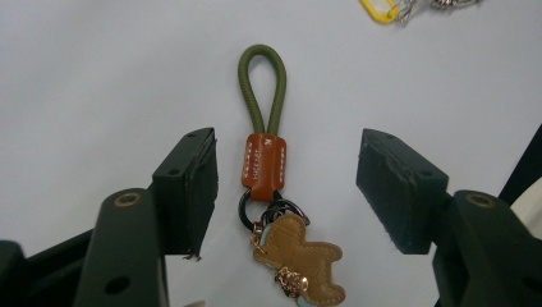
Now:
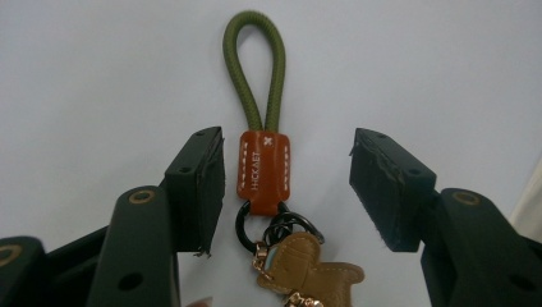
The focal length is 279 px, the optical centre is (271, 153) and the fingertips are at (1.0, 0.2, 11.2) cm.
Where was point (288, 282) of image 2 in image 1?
[278, 257]
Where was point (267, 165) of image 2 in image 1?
[266, 160]
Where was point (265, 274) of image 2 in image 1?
[260, 249]
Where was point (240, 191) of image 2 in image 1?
[244, 180]
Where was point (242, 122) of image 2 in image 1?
[249, 127]
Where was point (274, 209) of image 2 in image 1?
[270, 196]
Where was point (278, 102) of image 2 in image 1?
[278, 113]
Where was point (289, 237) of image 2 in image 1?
[280, 217]
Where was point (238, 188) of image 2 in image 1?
[242, 178]
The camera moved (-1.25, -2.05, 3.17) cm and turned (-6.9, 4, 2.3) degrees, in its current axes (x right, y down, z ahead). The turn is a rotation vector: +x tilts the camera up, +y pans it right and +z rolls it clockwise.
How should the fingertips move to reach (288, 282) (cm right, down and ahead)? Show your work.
Same point in image 1: (278, 257)
Lens distortion: small
Corrected for the turn = (278, 257) rotated by (6.9, -4, -2.3) degrees = (262, 220)
Disparity in y = 220 - 282 = -62 px
Pixels from centre = 220 - 153 = 67 px
Depth = (focal length · move down - pixels from centre · move ahead) / disparity = (279 · (-2.05) - 67 · 3.17) / (-62) = (-571.95 - 212.39) / (-62) = -784.34 / (-62) = 12.7 cm
Right of the camera = (x - centre x) · depth / focal length = (288 - 271) · 12.7 / 279 = 0.8 cm
Down from the camera = (y - centre y) · depth / focal length = (282 - 153) · 12.7 / 279 = 5.9 cm
From the fingertips = (right, down, depth) - fingertips = (0.8, 5.9, 12.7) - (1.0, 0.2, 11.2) = (-0.2, 5.7, 1.5) cm
If I closed now, would that point be between the fingertips? no
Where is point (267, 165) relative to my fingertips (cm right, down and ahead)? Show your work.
Same point in image 1: (266, 160)
Lens distortion: small
Corrected for the turn = (266, 160) rotated by (6.9, -4, -2.3) degrees = (246, 127)
Disparity in y = 127 - 165 = -38 px
Pixels from centre = 127 - 153 = -26 px
Depth = (focal length · move down - pixels from centre · move ahead) / disparity = (279 · (-2.05) - (-26) · 3.17) / (-38) = (-571.95 - (-82.42)) / (-38) = -489.53 / (-38) = 12.9 cm
Right of the camera = (x - centre x) · depth / focal length = (267 - 271) · 12.9 / 279 = -0.2 cm
Down from the camera = (y - centre y) · depth / focal length = (165 - 153) · 12.9 / 279 = 0.6 cm
From the fingertips = (right, down, depth) - fingertips = (-0.2, 0.6, 12.9) - (1.0, 0.2, 11.2) = (-1.2, 0.4, 1.7) cm
If I closed now, would that point be between the fingertips? no
